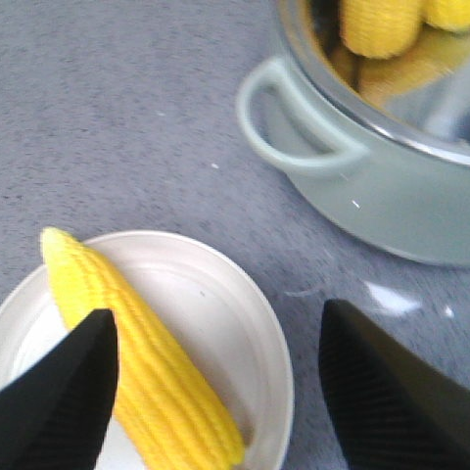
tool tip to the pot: 14.2 cm
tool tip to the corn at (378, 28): 24.6 cm
